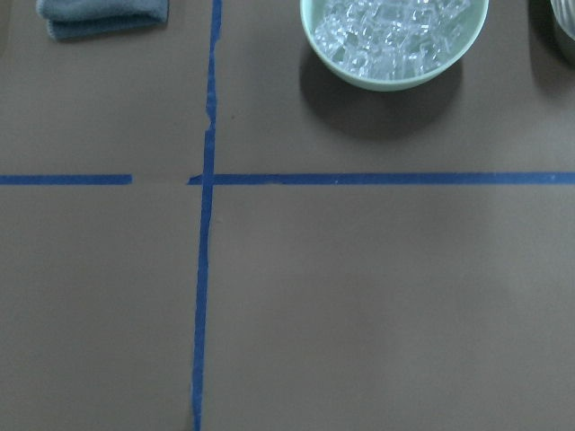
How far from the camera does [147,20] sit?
1.290ft

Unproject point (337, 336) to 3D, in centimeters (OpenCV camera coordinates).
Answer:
(4.0, 10.0, 33.9)

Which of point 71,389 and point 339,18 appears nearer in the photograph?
point 339,18

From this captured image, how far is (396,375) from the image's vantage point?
32.9cm

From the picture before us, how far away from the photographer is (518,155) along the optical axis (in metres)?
0.33

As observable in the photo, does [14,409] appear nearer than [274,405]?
No

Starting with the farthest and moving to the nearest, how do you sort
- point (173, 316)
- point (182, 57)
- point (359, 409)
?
point (182, 57), point (173, 316), point (359, 409)

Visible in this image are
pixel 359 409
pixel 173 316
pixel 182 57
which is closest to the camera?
pixel 359 409

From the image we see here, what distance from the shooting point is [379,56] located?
1.058 ft

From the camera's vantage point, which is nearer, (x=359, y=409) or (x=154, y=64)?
(x=359, y=409)

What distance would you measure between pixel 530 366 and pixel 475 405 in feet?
0.17

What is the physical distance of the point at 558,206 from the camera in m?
0.33

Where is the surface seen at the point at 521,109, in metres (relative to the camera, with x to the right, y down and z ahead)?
(0.189, -0.085, 0.337)

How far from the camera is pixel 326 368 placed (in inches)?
13.27

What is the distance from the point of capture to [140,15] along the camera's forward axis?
0.39m

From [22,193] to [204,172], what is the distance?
183mm

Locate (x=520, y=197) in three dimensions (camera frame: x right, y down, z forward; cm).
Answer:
(18.4, -1.3, 33.0)

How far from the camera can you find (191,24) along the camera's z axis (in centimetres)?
39.0

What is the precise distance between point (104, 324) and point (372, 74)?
0.31 meters

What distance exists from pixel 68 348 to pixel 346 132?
313mm

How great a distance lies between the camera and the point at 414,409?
324mm

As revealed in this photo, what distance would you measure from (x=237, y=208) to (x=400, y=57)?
18.0 centimetres

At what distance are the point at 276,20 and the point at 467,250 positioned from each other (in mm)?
260
